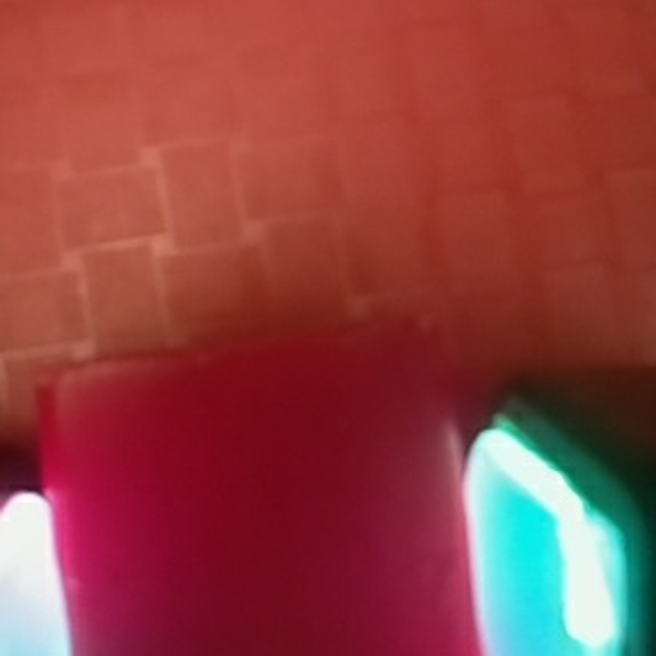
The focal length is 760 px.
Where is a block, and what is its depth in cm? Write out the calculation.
Location: (259, 554)
Endpoints: (67, 596), (467, 536)
Size in the image = sqrt((467 - 67)^2 + (596 - 536)^2) = 404 px
Actual size: about 2.9 cm
Depth = focal length * actual size / size in the image = 760 * 2.9 / 404 = 5.5 cm
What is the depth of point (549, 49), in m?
0.075
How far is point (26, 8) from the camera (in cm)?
7.1
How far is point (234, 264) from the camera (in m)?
0.069
